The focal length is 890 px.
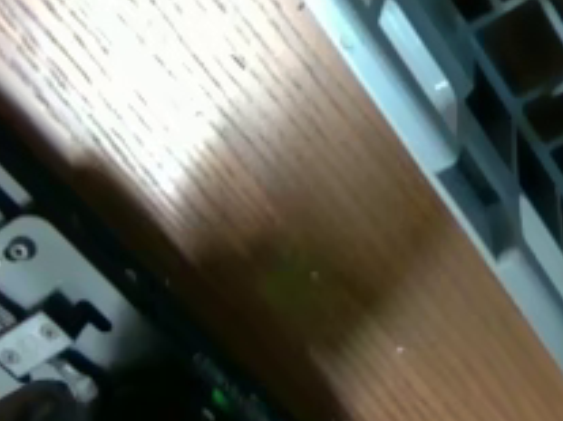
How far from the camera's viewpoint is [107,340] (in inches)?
13.78

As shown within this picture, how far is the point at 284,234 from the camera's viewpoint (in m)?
0.351

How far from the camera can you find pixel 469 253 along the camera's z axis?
34.1cm

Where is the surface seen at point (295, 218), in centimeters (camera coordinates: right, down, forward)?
(0.6, 0.3, 34.6)

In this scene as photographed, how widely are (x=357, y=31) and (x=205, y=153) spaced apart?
147 mm

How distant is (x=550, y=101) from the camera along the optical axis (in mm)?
291

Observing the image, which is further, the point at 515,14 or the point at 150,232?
the point at 150,232

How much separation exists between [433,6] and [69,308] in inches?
6.86

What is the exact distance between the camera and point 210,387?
35.3cm

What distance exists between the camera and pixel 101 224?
1.174ft

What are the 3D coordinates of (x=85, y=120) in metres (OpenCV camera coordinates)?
(-0.068, -0.033, 0.342)

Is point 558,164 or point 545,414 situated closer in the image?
point 558,164

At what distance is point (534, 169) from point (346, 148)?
73mm

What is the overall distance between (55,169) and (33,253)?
0.034 metres

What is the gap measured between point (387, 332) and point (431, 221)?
2.15 inches

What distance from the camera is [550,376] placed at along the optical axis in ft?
1.189

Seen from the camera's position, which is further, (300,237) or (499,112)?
(300,237)

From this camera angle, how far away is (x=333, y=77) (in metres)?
0.316

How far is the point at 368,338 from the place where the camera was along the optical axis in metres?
0.368

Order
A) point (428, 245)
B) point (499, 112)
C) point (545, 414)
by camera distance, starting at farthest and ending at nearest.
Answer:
1. point (545, 414)
2. point (428, 245)
3. point (499, 112)

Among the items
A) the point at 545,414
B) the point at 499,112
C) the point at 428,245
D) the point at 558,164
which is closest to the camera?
the point at 499,112

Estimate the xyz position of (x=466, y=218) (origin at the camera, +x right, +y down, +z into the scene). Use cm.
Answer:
(4.6, 0.2, 22.1)
